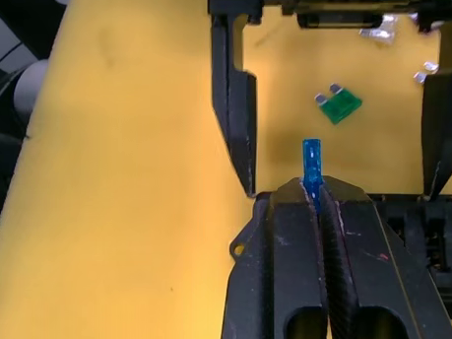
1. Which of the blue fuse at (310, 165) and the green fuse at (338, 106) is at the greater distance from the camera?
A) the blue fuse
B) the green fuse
B
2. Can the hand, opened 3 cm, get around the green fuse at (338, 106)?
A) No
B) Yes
B
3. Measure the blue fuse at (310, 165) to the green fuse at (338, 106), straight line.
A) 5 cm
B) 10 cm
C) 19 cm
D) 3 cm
B
